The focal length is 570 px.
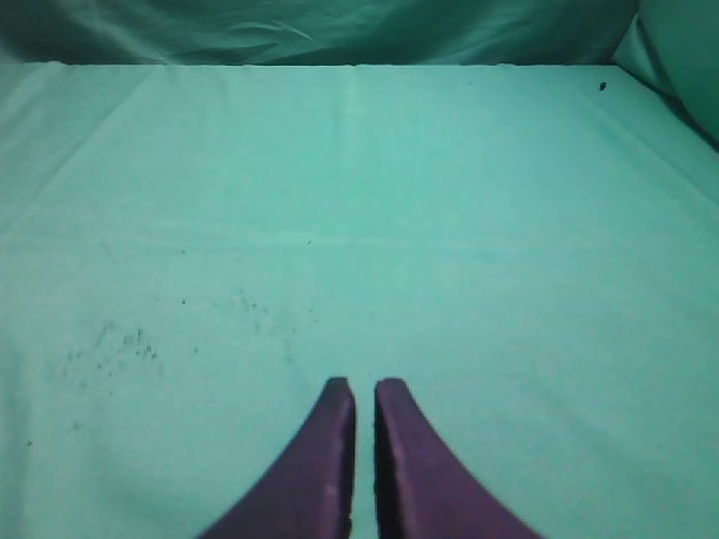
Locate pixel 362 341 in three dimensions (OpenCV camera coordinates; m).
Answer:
(0.002, 0.039, 0.313)

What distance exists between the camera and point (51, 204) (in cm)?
43.5

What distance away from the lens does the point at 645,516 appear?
0.233m

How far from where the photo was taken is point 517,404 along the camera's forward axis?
0.906 ft

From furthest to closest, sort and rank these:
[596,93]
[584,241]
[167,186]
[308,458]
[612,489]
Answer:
[596,93]
[167,186]
[584,241]
[612,489]
[308,458]

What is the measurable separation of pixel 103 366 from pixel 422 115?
1.125 ft

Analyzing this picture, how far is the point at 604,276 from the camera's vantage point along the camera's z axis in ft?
1.117

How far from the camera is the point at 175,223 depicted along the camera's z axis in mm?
408

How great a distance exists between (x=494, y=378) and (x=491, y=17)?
433 millimetres

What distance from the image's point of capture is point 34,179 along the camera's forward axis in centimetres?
46.5

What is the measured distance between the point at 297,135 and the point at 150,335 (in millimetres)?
244

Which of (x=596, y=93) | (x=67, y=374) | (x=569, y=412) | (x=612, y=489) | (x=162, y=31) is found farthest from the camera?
(x=162, y=31)

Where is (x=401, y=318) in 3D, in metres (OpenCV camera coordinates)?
(0.023, 0.028, 0.324)

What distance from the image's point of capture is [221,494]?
0.249 meters

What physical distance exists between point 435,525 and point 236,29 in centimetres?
65.1

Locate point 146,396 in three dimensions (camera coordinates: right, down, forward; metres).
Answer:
(-0.106, 0.063, 0.292)

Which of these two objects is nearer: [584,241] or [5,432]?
[5,432]

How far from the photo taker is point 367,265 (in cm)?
36.1

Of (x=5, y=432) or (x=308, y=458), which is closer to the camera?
(x=308, y=458)

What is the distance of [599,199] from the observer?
402 millimetres

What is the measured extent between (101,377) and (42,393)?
0.028 meters

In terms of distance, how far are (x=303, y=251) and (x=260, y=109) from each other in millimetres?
231

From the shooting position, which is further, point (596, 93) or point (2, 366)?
point (596, 93)
